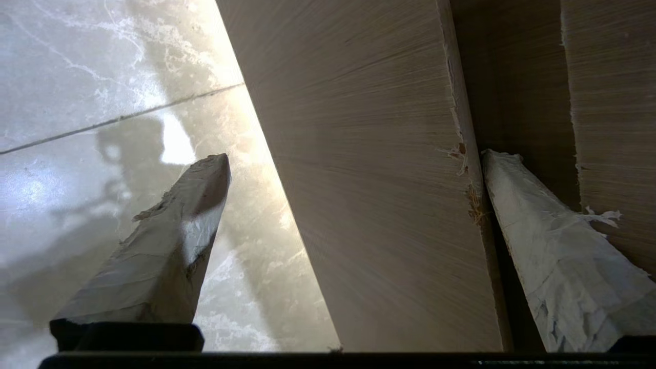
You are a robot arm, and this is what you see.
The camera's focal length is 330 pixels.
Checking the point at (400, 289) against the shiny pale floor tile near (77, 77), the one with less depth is the point at (400, 289).
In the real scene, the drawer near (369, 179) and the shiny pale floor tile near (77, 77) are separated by 463 millimeters, point to point.
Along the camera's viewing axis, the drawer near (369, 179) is 170 millimeters out.
